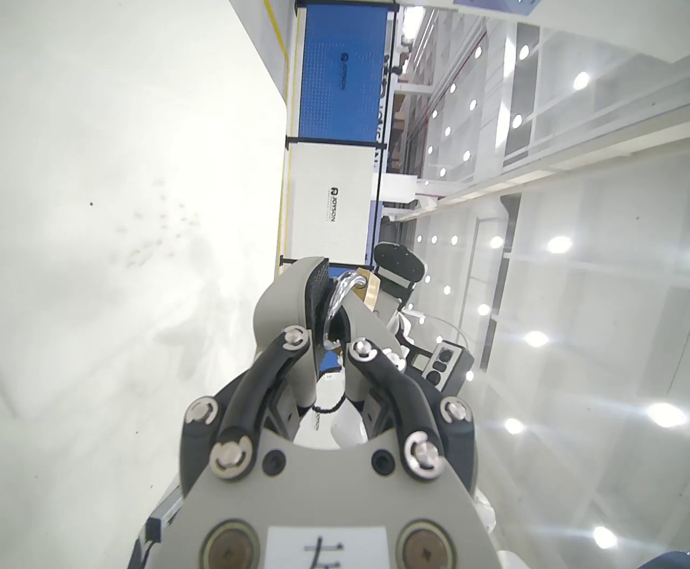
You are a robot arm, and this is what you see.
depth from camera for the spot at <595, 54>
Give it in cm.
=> ~273.9 centimeters.
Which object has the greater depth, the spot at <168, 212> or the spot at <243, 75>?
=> The spot at <243, 75>.
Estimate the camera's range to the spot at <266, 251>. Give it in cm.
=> ~60.7 centimeters.
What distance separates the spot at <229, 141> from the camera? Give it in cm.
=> ~34.3 centimeters.
